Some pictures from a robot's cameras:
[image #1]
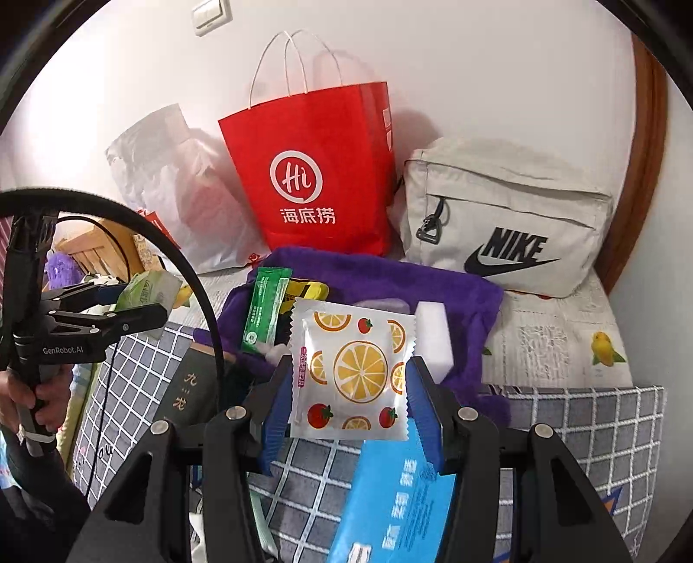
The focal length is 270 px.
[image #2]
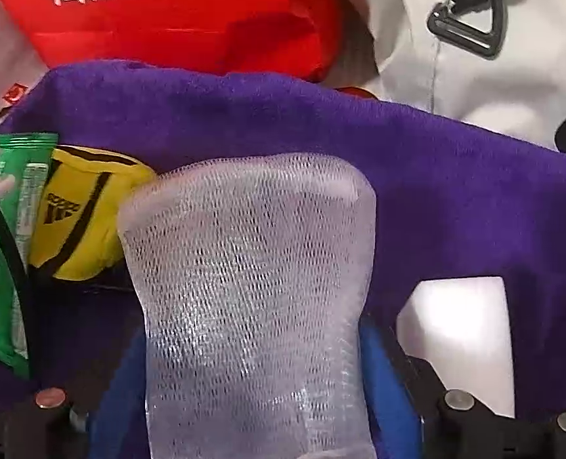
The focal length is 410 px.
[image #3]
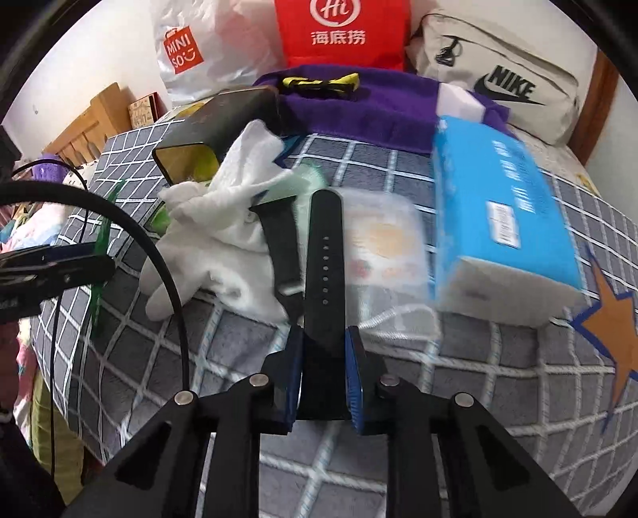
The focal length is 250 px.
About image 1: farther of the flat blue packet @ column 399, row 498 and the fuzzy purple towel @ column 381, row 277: the fuzzy purple towel
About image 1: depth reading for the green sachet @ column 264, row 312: 14 in
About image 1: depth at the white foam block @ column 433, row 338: 10 in
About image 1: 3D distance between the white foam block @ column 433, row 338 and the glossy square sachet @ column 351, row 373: 6 in
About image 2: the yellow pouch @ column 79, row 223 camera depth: 7 in
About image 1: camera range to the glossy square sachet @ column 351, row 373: 5 in
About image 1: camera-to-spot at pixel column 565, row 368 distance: 10 in
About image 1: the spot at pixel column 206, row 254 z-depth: 17 in
